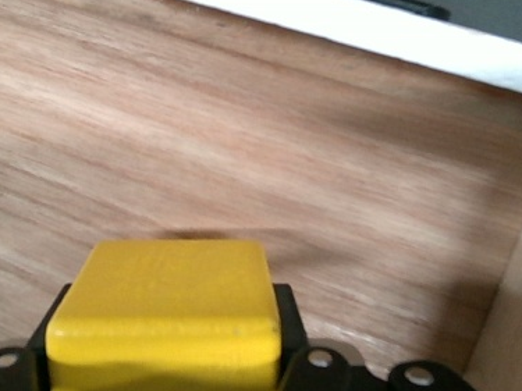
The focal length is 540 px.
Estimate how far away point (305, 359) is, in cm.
11.5
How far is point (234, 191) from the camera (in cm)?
18.6
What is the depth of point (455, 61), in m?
0.102
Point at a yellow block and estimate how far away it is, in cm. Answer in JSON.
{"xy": [164, 334], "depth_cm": 11.1}
